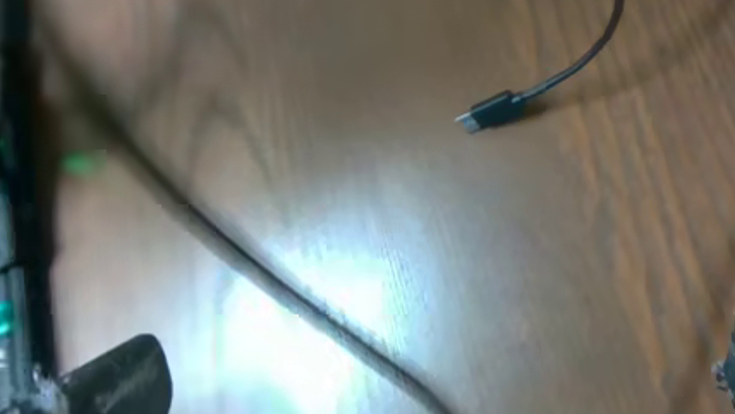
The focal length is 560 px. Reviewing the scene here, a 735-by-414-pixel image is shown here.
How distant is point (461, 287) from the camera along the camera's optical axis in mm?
322

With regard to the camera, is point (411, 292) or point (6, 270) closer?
point (411, 292)

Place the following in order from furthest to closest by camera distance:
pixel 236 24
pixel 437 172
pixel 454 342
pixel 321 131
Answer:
pixel 236 24, pixel 321 131, pixel 437 172, pixel 454 342

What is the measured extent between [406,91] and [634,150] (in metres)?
0.14

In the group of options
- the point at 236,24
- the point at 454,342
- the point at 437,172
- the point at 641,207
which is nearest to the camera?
the point at 641,207

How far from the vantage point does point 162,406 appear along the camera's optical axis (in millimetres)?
101

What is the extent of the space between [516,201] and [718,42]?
14.3 cm

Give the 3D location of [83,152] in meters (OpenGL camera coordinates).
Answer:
(-0.223, 0.044, -0.466)

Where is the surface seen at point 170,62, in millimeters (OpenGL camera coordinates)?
(-150, 112, -444)

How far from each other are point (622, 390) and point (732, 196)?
4.57 inches

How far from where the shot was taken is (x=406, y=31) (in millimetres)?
364

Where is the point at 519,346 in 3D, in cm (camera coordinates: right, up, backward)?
(8.4, -7.7, -30.3)

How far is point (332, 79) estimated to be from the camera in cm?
38.1

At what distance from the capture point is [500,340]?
1.010 feet

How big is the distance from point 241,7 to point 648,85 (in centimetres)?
29.5

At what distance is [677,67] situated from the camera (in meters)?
0.29

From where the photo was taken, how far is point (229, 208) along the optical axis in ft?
1.31

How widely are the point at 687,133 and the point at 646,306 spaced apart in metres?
0.10

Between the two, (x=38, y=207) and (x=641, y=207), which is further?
(x=38, y=207)

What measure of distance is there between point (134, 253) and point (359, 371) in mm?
196

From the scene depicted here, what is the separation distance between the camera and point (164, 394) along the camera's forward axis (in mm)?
102

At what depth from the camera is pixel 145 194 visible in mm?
432

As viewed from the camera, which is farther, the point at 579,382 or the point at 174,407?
the point at 174,407
